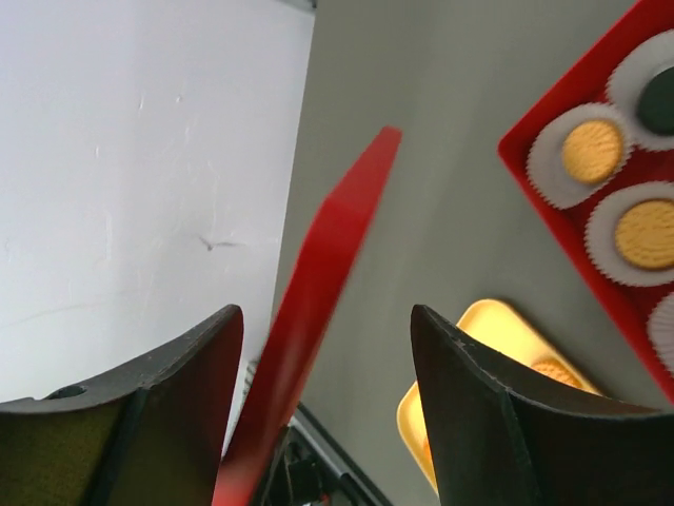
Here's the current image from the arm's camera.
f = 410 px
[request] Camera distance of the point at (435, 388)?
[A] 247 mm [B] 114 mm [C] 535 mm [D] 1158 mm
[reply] [B] 114 mm
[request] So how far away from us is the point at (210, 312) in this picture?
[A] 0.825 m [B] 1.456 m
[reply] [A] 0.825 m
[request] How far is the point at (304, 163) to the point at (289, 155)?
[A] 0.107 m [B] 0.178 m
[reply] [A] 0.107 m
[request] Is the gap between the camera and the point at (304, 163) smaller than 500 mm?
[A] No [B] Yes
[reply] [A] No
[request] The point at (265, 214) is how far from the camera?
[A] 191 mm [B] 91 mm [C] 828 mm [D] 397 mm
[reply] [C] 828 mm
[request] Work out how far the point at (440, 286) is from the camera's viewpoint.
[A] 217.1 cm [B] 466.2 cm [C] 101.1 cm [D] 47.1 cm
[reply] [D] 47.1 cm
